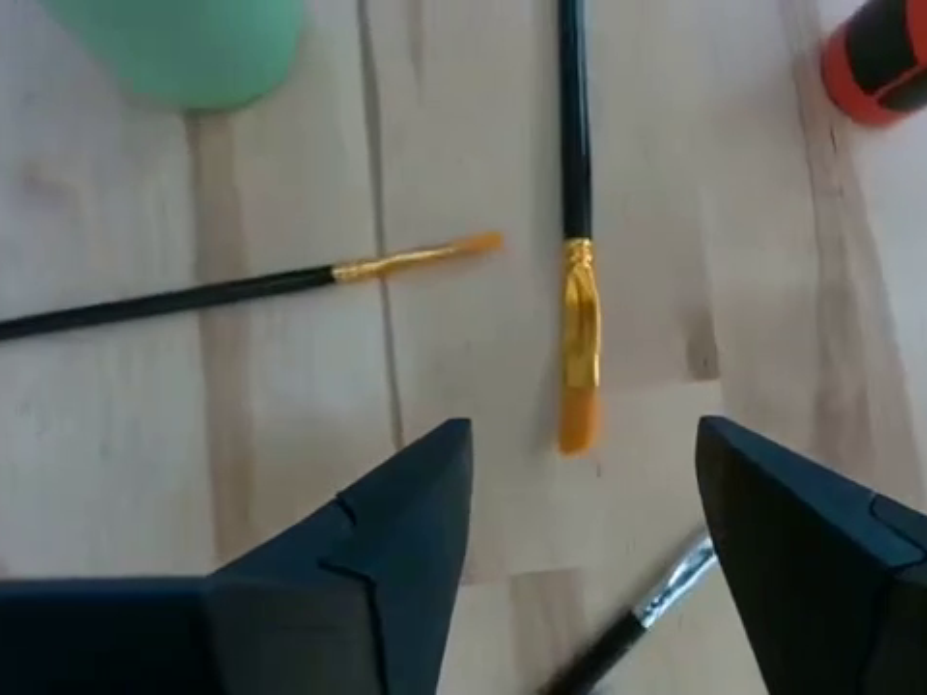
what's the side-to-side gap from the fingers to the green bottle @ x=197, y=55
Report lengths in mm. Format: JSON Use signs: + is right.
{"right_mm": -83}
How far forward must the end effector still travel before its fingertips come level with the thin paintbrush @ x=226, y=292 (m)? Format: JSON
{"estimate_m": 0.049}
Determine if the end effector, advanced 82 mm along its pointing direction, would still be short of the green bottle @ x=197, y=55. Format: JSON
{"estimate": false}
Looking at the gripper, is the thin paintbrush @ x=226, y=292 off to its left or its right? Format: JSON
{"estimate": "left"}
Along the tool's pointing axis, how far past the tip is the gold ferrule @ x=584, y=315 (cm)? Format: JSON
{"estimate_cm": 6.0}
